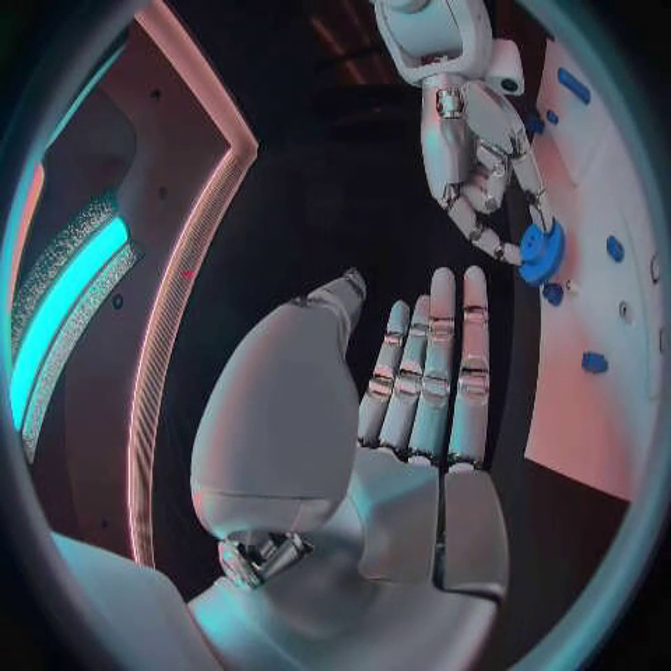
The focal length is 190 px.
the spot at (203,348) distance from lens ... 74.0 centimeters
the spot at (277,155) distance from lens ... 95.4 centimeters
the spot at (278,147) distance from lens ... 99.0 centimeters
the spot at (172,262) distance from lens ... 80.1 centimeters
the spot at (211,338) distance from lens ... 73.3 centimeters
the spot at (206,195) distance from lens ... 90.1 centimeters
the spot at (213,338) camera depth ... 72.9 centimeters
